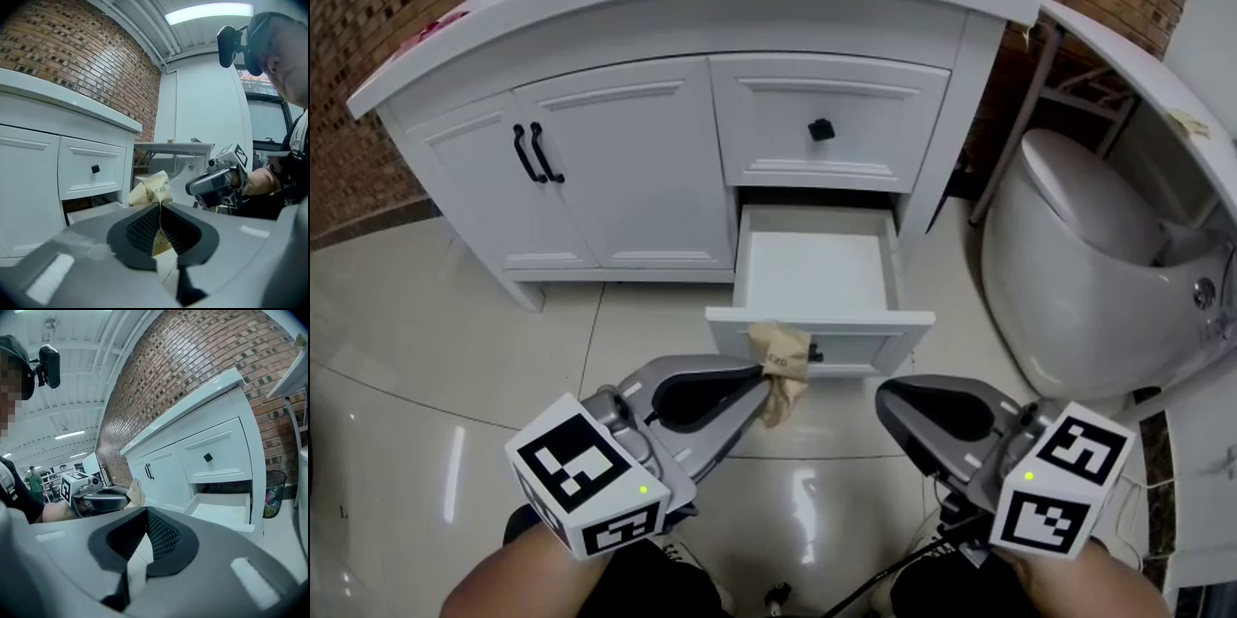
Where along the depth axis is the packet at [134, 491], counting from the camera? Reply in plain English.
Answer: Somewhere near 16.0 centimeters.
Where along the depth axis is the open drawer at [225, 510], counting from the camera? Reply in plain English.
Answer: Somewhere near 32.7 centimeters.
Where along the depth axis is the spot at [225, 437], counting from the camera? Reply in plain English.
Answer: Somewhere near 28.3 centimeters.
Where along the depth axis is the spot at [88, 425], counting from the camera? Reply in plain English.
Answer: Somewhere near 316.0 centimeters.
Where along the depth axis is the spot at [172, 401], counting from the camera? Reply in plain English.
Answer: Somewhere near 85.1 centimeters.
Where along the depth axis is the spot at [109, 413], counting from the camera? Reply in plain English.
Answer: Somewhere near 231.9 centimeters.
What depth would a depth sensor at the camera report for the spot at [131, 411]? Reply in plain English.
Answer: Its depth is about 147.8 centimeters.
